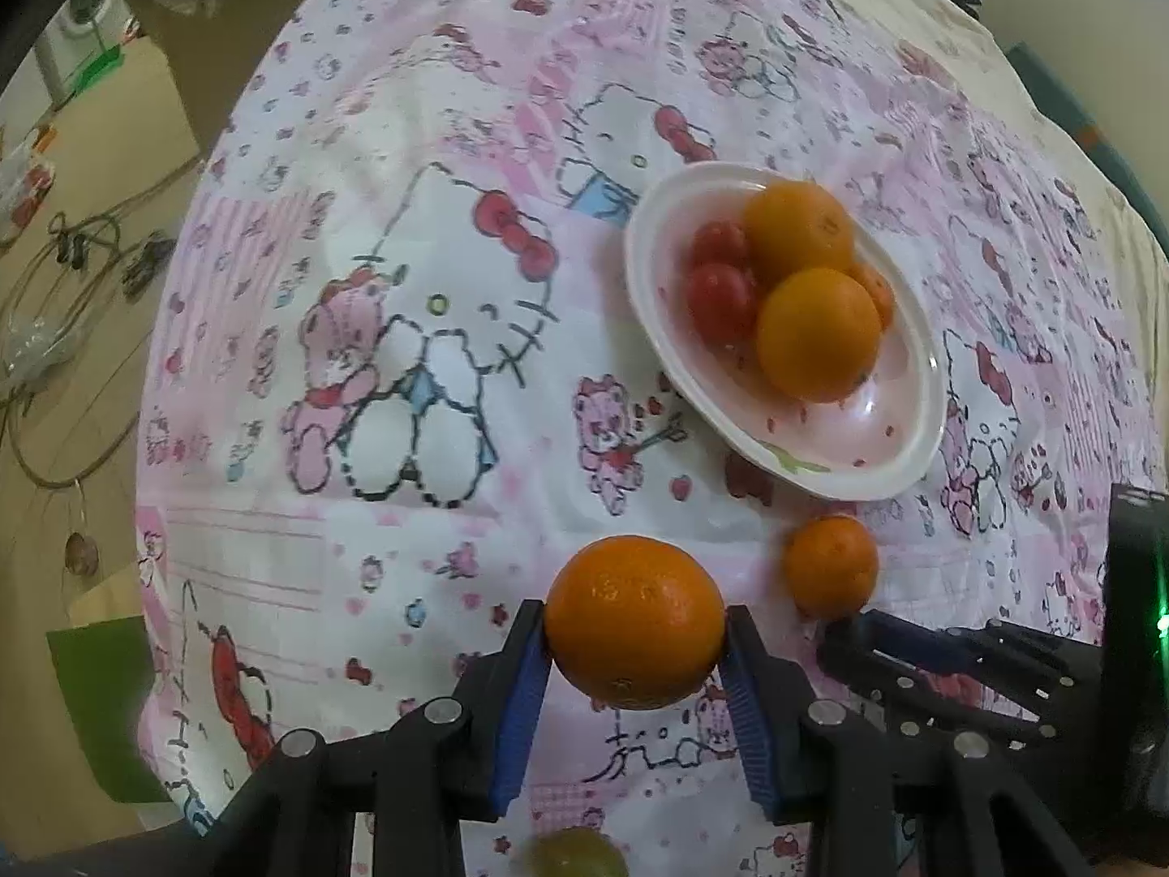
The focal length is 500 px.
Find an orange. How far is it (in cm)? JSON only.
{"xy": [634, 620], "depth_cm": 9.8}
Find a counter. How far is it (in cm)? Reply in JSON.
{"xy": [466, 472], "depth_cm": 15.8}
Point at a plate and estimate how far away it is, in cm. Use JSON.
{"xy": [913, 458], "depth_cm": 22.7}
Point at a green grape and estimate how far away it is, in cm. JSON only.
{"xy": [579, 868], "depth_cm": 12.6}
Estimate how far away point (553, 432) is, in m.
0.18
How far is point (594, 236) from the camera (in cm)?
20.6
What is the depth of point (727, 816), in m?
0.17
